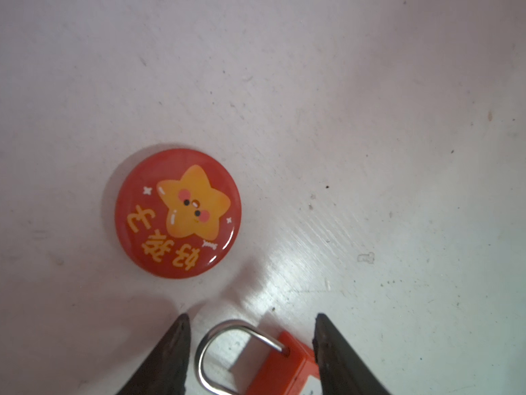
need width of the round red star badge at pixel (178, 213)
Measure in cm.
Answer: The round red star badge at pixel (178, 213): about 4.9 cm.
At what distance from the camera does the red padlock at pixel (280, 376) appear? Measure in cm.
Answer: The camera is 10.7 cm from the red padlock at pixel (280, 376).
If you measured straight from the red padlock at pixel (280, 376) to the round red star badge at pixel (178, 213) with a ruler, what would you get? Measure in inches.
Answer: Looks like 3.4 in.
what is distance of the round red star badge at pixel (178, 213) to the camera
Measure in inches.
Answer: I'd estimate 3.6 in.
